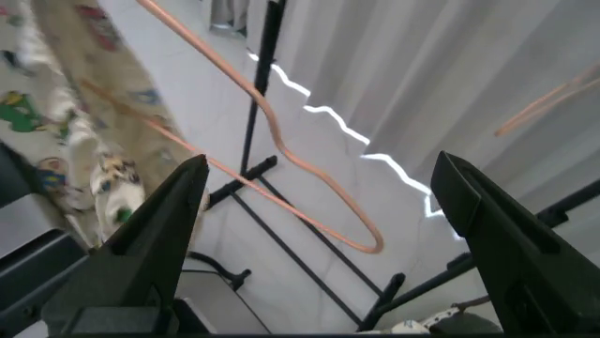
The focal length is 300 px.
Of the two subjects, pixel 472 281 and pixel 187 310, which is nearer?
pixel 187 310

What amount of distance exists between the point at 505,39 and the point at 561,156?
1.405 ft

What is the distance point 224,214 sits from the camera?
45.83 inches

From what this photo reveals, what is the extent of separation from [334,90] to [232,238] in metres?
0.93

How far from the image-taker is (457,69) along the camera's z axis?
112.5cm

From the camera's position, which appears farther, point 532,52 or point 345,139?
point 345,139

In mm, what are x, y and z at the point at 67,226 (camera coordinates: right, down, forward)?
(-231, 58, 301)

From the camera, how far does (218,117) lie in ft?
4.79

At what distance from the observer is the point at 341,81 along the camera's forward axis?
153.5 cm

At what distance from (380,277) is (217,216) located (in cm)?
67.1

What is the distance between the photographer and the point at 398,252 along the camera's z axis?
1.26 metres

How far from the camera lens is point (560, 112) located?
0.95 m

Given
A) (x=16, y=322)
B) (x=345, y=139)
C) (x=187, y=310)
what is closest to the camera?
(x=16, y=322)

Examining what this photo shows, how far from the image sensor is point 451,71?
1.14 metres

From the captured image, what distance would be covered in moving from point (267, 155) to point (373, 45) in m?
0.67

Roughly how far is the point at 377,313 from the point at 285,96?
1.16 metres

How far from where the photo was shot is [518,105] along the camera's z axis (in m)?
1.03

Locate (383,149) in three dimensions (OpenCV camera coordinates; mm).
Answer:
(436, -96, 1525)

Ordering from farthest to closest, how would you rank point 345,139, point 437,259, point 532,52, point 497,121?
point 345,139 → point 437,259 → point 497,121 → point 532,52

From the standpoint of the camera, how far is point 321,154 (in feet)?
4.87

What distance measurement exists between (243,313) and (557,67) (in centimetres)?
117.0

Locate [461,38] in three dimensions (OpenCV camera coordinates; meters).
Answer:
(0.584, -0.461, 1.063)

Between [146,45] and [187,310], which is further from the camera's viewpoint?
[146,45]
